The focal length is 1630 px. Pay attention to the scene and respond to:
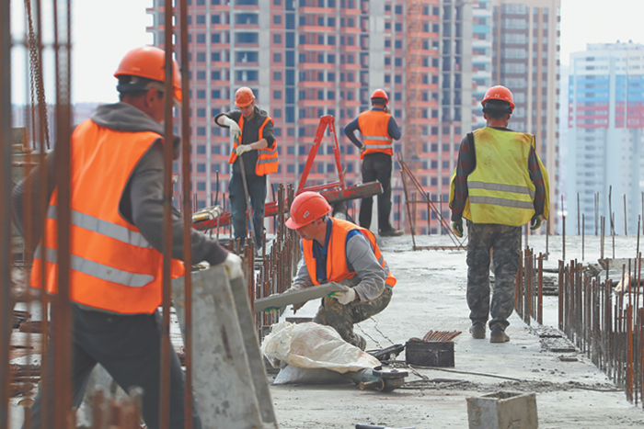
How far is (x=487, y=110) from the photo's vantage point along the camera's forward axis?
11.2 metres

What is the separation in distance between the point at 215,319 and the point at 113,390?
128 centimetres

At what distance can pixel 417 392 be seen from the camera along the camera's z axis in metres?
8.41

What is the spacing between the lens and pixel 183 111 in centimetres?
385

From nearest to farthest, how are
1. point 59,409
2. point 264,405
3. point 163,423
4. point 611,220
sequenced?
1. point 59,409
2. point 163,423
3. point 264,405
4. point 611,220

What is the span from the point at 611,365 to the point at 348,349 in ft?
4.83

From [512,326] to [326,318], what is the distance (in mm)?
3105

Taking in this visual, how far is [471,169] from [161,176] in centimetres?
686

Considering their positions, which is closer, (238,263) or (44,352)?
(44,352)

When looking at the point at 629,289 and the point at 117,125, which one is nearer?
the point at 117,125

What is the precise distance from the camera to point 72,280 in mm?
4523

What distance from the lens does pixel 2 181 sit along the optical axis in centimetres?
274

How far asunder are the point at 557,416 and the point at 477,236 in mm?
3930

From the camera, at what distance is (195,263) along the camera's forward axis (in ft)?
15.4

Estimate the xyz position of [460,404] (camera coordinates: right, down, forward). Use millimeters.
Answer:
(661, 910, 7773)

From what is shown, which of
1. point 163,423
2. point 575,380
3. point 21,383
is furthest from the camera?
point 575,380

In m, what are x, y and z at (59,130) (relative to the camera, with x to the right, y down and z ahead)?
(-0.47, -0.15, 2.94)

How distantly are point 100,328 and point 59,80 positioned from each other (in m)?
1.51

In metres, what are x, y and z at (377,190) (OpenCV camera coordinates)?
(0.73, -0.32, 21.44)

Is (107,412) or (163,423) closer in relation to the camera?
(107,412)

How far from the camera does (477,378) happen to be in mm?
9016

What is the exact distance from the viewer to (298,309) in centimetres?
1284

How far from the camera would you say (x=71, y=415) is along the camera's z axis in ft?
10.2
